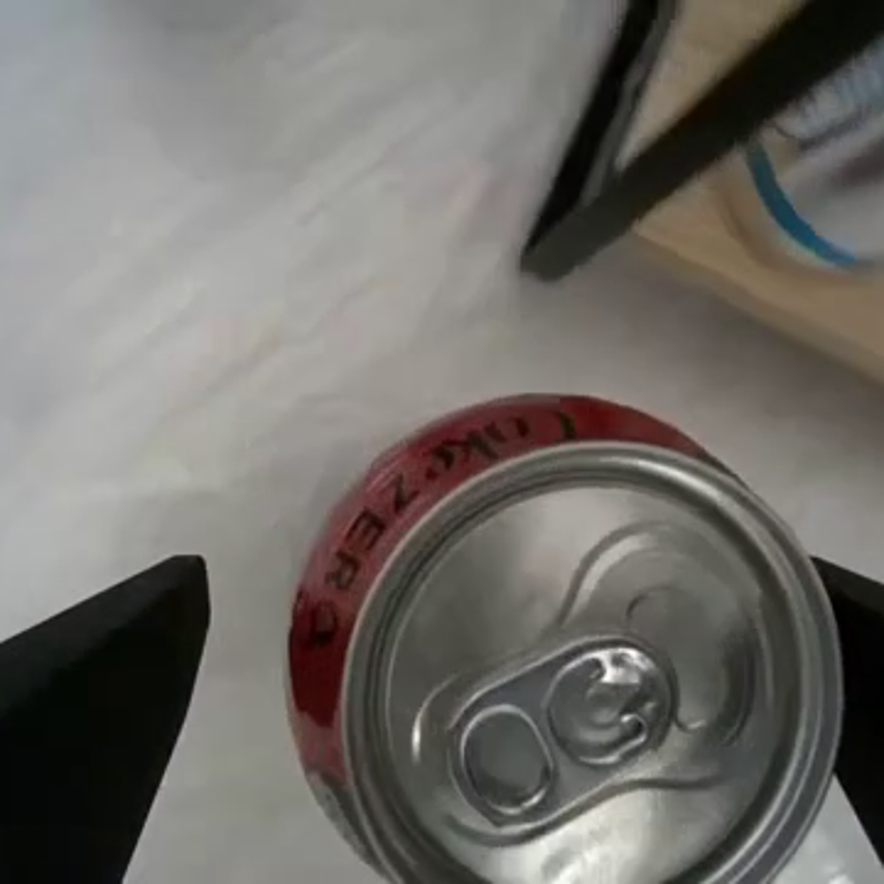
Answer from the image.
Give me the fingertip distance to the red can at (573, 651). The distance from the fingertips to the red can at (573, 651) is 3.0 cm.
